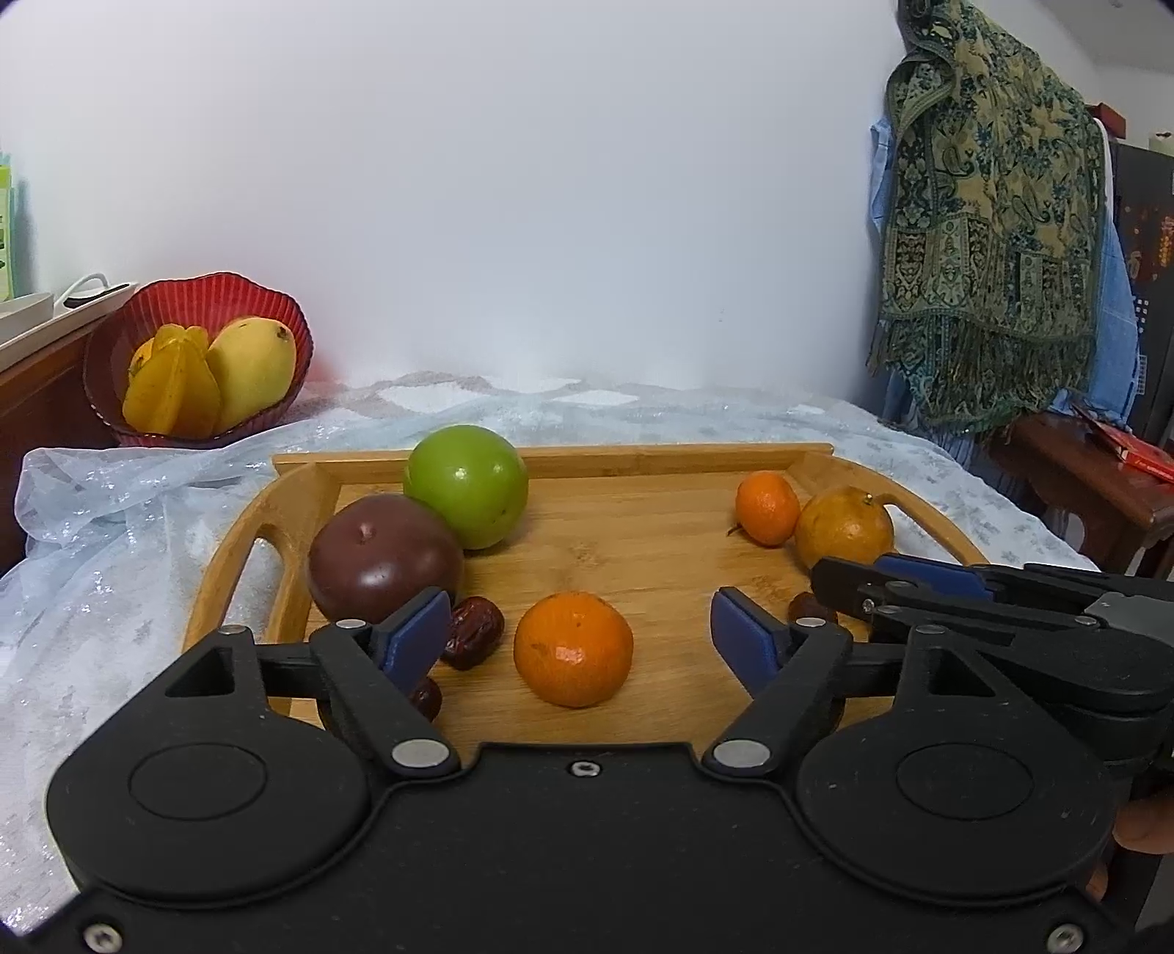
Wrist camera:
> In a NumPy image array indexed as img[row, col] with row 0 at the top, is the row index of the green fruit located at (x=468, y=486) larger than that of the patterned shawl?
Yes
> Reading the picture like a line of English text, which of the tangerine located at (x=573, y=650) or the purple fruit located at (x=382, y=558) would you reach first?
The purple fruit
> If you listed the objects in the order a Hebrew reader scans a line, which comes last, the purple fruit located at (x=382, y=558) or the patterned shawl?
The purple fruit
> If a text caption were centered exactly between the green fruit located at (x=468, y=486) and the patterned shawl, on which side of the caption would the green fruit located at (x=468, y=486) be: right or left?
Left
